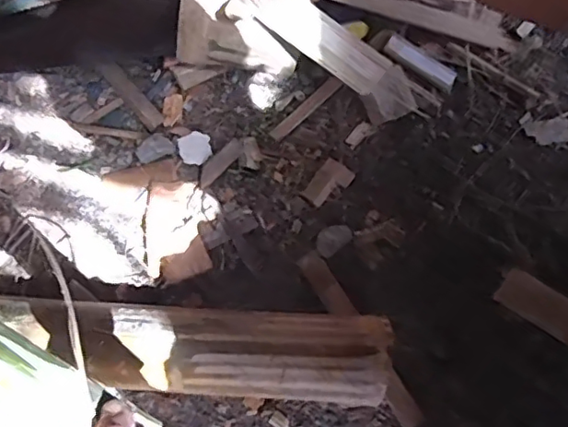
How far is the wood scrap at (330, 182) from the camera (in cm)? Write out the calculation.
Endpoints: (344, 165), (310, 204)
Actual span ≈ 5.0 cm
Span in the image = √((344 - 310)² + (204 - 165)²) = 52 px
Focal length ≈ 590 px
Distance = focal length · actual span / span in the image = 590 · 5.0 / 52 = 56.7 cm
